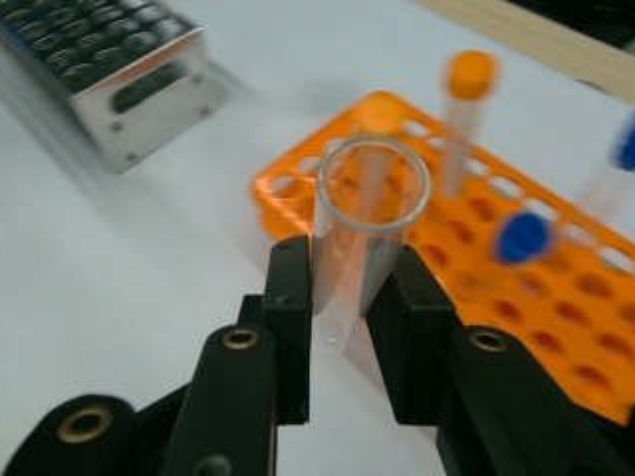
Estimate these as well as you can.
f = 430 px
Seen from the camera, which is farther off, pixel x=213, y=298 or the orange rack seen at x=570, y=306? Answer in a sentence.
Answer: Ranking pixel x=213, y=298 and the orange rack seen at x=570, y=306 by depth, the farther comes out as pixel x=213, y=298.
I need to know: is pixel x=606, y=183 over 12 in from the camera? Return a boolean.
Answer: false
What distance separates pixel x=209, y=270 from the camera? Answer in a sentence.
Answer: The estimated depth of pixel x=209, y=270 from the camera is 11.0 in.
